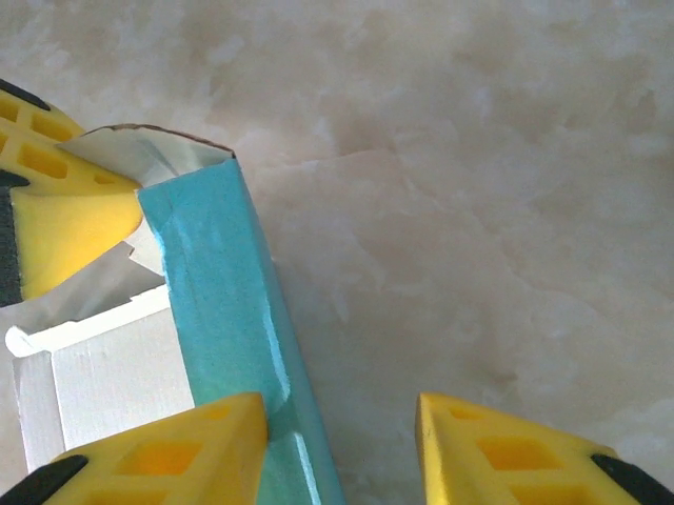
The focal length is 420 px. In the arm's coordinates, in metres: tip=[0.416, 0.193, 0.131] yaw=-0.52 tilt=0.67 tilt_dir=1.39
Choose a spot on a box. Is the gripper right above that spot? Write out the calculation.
Box: at (105, 389)
Where the gripper would land: (399, 366)
Gap right in the image ≈ -0.176 m
Gap up in the image ≈ -0.017 m
Image right, in the arm's axes = (cos(yaw), sin(yaw)) = (cos(-0.52), sin(-0.52)) = (0.868, -0.497)
Image up, in the arm's axes = (-sin(yaw), cos(yaw)) = (0.497, 0.868)
Move = gap right * image right + gap up * image up = -0.176 * (0.868, -0.497) + (-0.017) * (0.497, 0.868) = (-0.161, 0.073) m
Target = tip + move = (0.416, 0.193) + (-0.161, 0.073) = (0.255, 0.266) m
Distance to move = sqrt((-0.161)^2 + 0.073^2) = 0.177 m
Lined up (within 0.02 m)? 0.177 >= 0.02, so no
